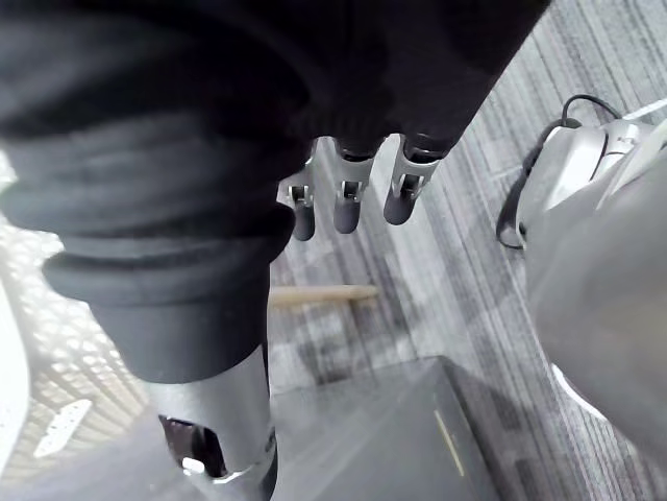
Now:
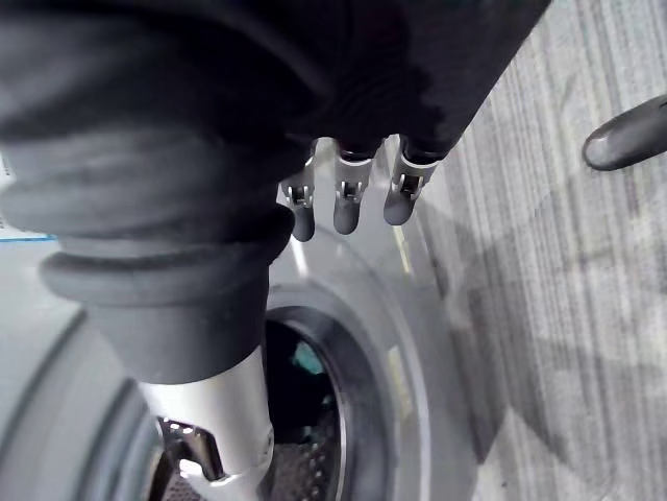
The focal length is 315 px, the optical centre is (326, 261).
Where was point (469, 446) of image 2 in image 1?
out of view
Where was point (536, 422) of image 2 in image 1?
out of view
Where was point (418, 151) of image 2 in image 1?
on the gripper
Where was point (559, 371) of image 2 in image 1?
out of view
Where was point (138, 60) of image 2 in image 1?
on the gripper
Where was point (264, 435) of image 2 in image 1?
on the gripper
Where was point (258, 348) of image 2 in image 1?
on the gripper
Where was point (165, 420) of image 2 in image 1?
on the gripper
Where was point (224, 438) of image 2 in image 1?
on the gripper
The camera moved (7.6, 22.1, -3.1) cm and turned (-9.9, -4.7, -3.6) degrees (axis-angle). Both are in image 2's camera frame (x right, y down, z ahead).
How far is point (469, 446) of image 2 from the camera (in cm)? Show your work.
Match in image 1: out of view, so can't triangulate
Depth by eye: about 58.2 cm
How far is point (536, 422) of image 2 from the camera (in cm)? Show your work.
Match in image 1: out of view, so can't triangulate
Depth by eye: about 57.9 cm
